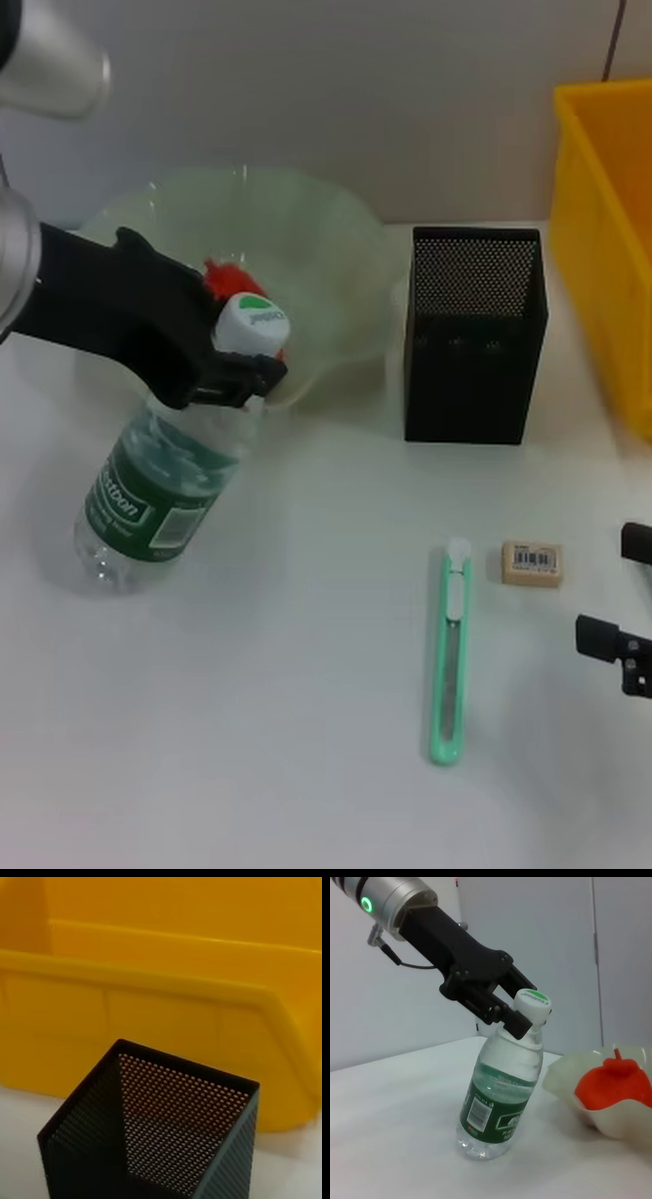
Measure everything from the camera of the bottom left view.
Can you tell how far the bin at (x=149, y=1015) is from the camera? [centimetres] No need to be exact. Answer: 40 cm
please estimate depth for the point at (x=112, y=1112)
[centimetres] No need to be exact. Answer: 36 cm
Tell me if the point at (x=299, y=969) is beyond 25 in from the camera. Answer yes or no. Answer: no
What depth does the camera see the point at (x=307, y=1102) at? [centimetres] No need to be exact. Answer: 41 cm
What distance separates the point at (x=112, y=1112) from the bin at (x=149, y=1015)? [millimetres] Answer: 63 mm
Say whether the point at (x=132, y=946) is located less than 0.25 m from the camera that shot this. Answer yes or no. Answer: no
